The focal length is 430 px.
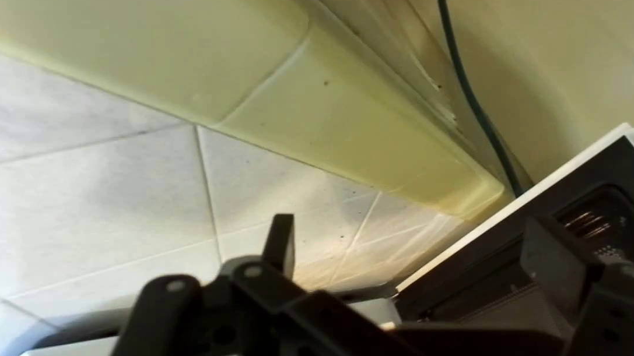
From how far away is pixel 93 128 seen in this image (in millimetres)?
141

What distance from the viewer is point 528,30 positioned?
649 millimetres

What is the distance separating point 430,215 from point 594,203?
0.130 m

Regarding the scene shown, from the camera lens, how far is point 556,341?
3.57 inches

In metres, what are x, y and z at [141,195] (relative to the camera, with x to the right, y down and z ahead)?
(-0.075, 0.008, 0.185)

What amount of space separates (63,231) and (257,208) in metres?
0.092

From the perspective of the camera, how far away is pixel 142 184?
17.7 cm

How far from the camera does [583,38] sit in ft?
2.029

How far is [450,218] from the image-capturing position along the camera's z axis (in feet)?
1.347

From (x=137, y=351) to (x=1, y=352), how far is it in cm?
27.6

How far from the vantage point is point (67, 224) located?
0.184 m

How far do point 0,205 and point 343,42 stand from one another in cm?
13.7

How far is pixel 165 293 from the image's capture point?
0.343 feet

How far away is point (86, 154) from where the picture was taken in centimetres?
15.0

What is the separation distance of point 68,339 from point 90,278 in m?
0.111

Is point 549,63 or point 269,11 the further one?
point 549,63

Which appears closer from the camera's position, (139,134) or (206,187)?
(139,134)

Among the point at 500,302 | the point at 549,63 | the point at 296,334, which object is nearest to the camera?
the point at 296,334

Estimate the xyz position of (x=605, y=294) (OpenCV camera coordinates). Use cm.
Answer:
(6.6, 2.7, 9.7)

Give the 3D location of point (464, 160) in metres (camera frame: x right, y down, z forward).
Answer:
(0.102, -0.012, 0.292)

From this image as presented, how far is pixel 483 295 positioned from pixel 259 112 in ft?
1.237

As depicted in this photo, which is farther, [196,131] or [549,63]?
[549,63]

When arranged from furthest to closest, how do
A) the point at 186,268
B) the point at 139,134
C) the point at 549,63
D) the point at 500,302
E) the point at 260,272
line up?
the point at 549,63, the point at 500,302, the point at 186,268, the point at 139,134, the point at 260,272
